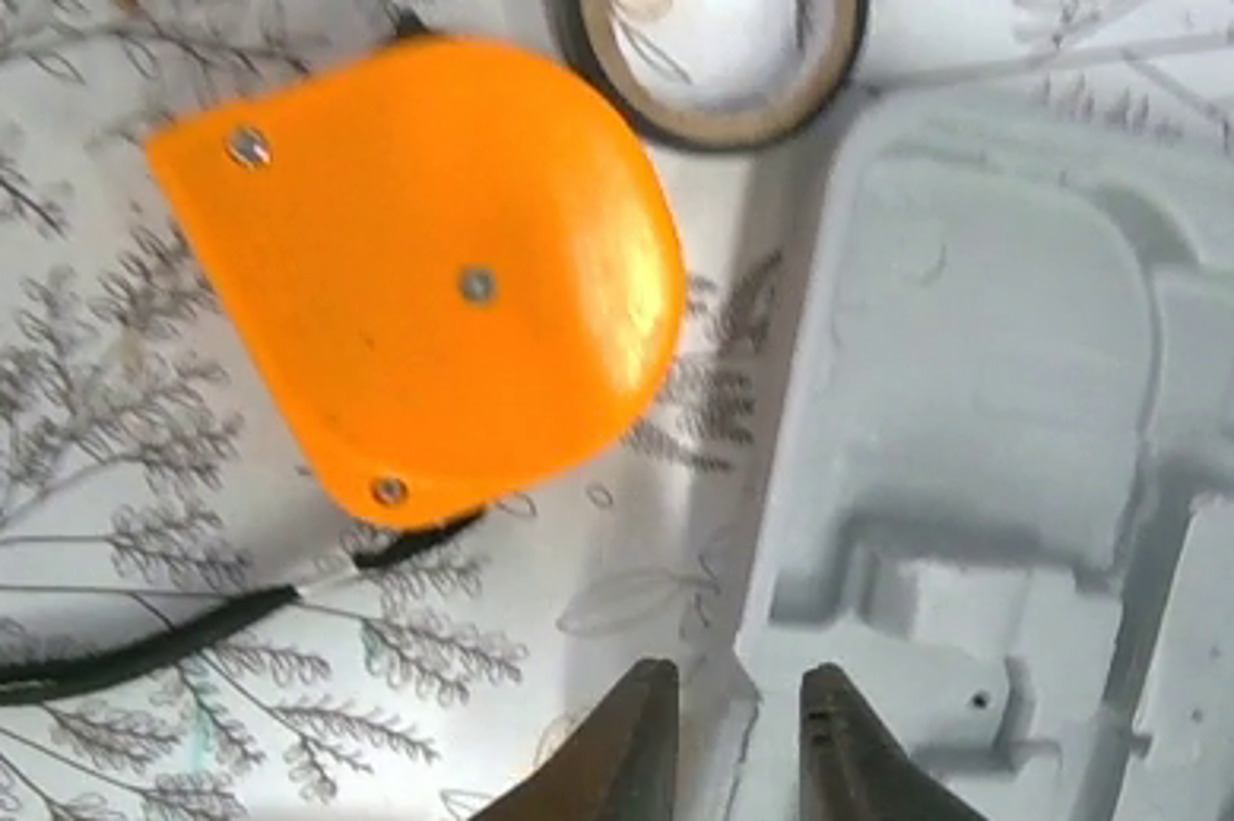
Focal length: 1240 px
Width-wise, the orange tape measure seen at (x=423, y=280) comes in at 56 mm.
